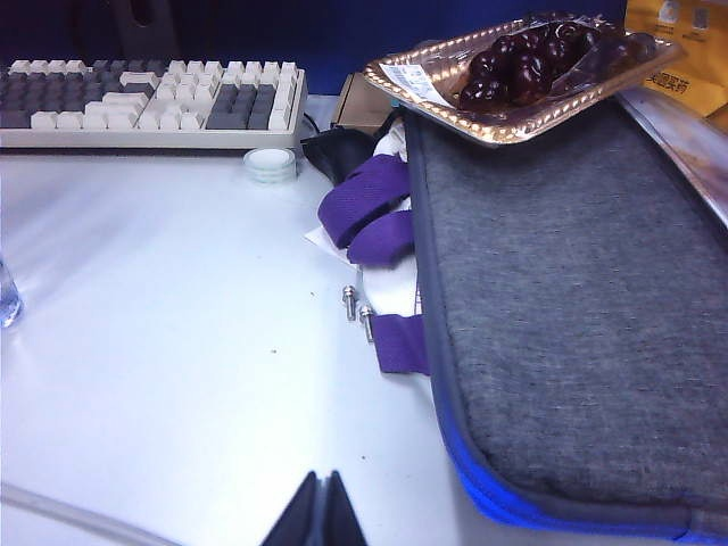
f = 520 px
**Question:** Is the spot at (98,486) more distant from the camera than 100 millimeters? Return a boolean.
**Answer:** true

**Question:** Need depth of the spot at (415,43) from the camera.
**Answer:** 63.1 centimeters

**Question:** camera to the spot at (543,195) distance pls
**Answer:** 30.6 centimeters

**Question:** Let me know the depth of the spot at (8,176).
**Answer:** 46.9 centimeters

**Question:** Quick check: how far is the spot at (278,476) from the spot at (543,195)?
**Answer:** 21.1 centimeters

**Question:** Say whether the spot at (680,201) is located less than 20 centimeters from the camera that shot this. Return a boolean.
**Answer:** false

